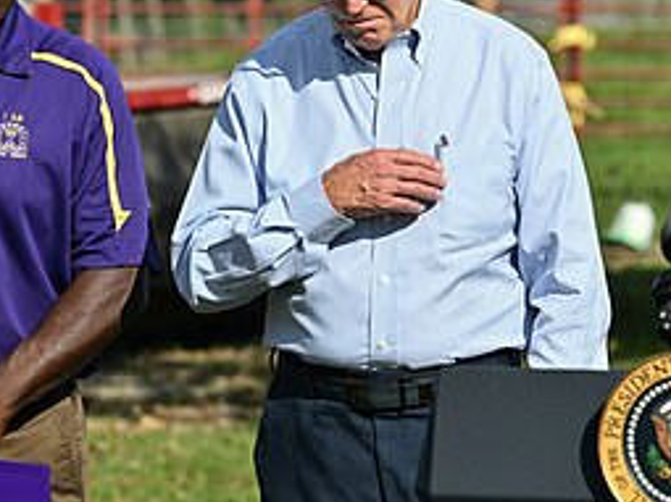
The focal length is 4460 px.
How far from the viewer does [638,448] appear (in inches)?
194

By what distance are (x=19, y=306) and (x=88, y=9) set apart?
3503 cm

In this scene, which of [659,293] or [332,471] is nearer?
[659,293]

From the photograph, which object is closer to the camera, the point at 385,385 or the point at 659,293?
the point at 659,293

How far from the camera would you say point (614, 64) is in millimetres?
58859

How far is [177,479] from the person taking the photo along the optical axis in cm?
1731

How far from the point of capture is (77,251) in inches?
303

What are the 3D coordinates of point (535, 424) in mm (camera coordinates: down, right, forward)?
(198, 228, 5080)

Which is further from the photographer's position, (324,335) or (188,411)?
(188,411)

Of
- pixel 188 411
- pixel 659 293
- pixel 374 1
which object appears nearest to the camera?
pixel 659 293

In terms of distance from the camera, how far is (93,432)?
18963mm

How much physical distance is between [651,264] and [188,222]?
19987 millimetres

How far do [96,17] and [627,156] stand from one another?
18.5 ft

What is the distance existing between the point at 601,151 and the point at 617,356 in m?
22.0

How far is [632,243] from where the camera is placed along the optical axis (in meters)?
27.5

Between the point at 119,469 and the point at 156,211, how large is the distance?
2951 millimetres

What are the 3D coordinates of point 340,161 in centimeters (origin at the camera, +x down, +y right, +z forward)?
(-15, 1, 729)

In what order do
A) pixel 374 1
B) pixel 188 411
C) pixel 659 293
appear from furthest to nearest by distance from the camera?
pixel 188 411 → pixel 374 1 → pixel 659 293

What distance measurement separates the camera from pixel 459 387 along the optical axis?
16.9 feet

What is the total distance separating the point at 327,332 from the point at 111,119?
59 centimetres

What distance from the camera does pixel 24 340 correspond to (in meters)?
7.55

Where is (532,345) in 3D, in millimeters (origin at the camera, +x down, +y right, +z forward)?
(159, 332, 7493)

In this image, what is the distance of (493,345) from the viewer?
7.51 m
